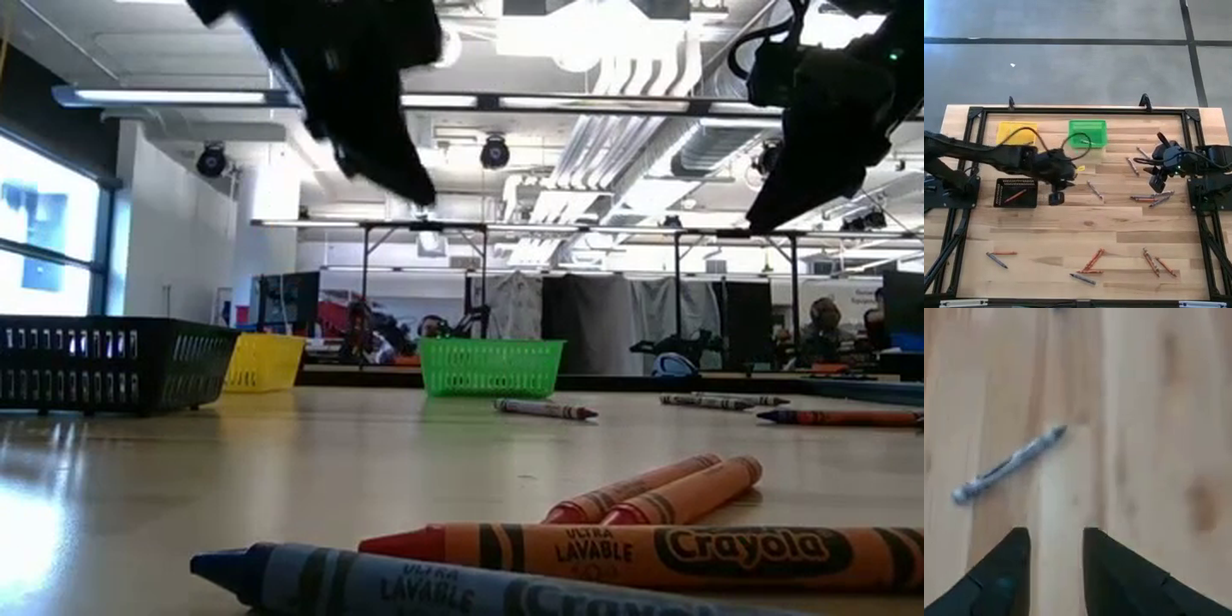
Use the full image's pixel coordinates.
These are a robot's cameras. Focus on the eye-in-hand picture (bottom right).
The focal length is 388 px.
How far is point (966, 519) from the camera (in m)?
0.252
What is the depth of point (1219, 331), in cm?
30.4
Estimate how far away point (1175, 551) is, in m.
0.248
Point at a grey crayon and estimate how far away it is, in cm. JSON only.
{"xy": [1006, 467], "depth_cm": 26.2}
